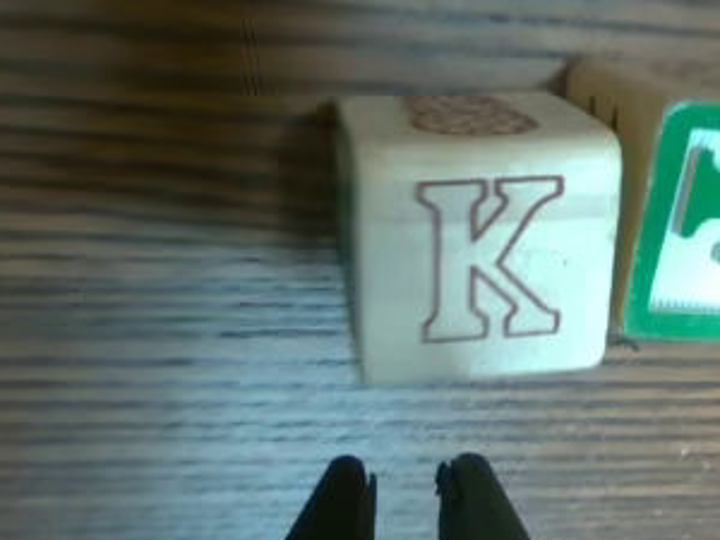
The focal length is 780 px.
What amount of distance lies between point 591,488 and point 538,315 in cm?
6.7

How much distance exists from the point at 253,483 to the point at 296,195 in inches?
2.03

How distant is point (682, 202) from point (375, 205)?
0.04 m

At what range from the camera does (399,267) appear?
86 mm

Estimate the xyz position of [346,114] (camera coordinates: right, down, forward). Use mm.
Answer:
(-2, -20, 100)

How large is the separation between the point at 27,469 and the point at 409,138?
0.09m

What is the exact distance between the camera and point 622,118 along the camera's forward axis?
0.09 meters

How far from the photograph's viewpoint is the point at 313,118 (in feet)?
0.36

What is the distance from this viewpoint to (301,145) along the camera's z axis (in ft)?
0.36

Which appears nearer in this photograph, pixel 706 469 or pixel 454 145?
pixel 454 145

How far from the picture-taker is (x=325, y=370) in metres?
0.13

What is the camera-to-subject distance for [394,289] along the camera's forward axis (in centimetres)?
8.7

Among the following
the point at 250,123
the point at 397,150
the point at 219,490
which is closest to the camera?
the point at 397,150

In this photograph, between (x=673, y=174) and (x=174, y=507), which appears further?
(x=174, y=507)

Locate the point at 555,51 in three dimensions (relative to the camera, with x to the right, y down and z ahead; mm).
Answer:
(28, -31, 109)

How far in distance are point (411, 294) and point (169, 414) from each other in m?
0.06

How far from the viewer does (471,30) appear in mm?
107

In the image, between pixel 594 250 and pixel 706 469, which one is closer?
pixel 594 250

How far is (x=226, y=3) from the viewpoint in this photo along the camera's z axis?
10.2cm

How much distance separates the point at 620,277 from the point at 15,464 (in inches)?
3.85

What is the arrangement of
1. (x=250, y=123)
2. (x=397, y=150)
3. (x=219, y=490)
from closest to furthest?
(x=397, y=150), (x=250, y=123), (x=219, y=490)

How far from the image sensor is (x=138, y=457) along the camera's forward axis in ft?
0.43

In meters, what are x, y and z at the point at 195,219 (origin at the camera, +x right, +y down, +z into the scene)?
(-0.024, -0.007, 0.114)
